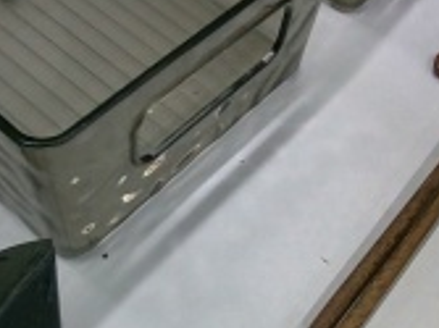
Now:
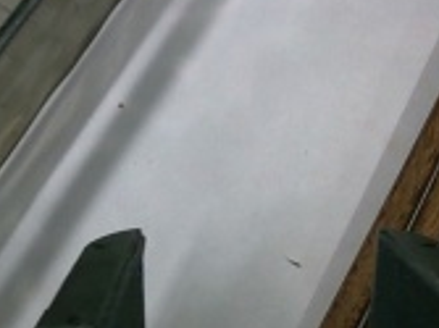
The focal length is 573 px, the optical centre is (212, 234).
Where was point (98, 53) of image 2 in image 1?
[234, 133]
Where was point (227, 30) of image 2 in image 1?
[305, 136]
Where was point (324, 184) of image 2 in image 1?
[347, 224]
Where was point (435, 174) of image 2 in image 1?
[409, 228]
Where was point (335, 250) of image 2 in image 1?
[349, 258]
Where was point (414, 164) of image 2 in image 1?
[398, 221]
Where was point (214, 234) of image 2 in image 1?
[283, 236]
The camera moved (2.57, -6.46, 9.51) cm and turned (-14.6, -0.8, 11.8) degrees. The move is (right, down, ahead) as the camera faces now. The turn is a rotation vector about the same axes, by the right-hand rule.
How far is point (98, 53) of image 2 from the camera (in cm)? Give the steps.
Same point in image 1: (234, 133)
Lens distortion: small
Corrected for the turn = (234, 133) rotated by (14.6, 0.8, -11.8) degrees = (205, -31)
Parallax in x = 205 - 98 = 107 px
Pixels from centre = 205 - 212 = -7 px
Depth = (focal length * move right - pixels from centre * move ahead) / parallax = (573 * 2.57 - (-7) * 9.51) / 107 = (1472.61 - (-66.57)) / 107 = 1539.18 / 107 = 14.4 cm
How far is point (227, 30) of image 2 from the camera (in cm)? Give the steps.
Same point in image 1: (305, 136)
Lens distortion: small
Corrected for the turn = (305, 136) rotated by (14.6, 0.8, -11.8) degrees = (282, -44)
Parallax in y = -44 - 30 = -74 px
Pixels from centre = -44 - 234 = -278 px
Depth = (focal length * move down - pixels from centre * move ahead) / parallax = (573 * (-6.46) - (-278) * 9.51) / (-74) = (-3701.58 - (-2643.78)) / (-74) = -1057.8 / (-74) = 14.3 cm
